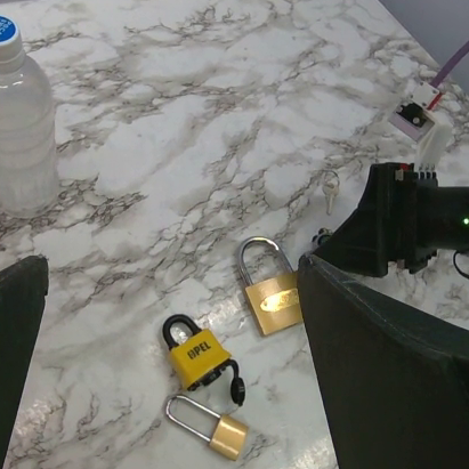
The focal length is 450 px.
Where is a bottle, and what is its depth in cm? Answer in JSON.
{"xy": [7, 89], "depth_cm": 30.7}
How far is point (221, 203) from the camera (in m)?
0.503
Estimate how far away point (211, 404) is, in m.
0.400
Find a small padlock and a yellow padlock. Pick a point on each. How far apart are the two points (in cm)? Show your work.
Small padlock: pixel (227, 438), depth ~ 37.6 cm
Yellow padlock: pixel (200, 358), depth ~ 38.9 cm
Difference in the image plane ~ 6.8 cm
Depth difference = 38.9 - 37.6 = 1.3 cm
Straight-line distance = sqrt(difference in the image plane**2 + depth difference**2) = sqrt(6.8**2 + 1.3**2) = 6.9 cm
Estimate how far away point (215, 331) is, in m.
0.432
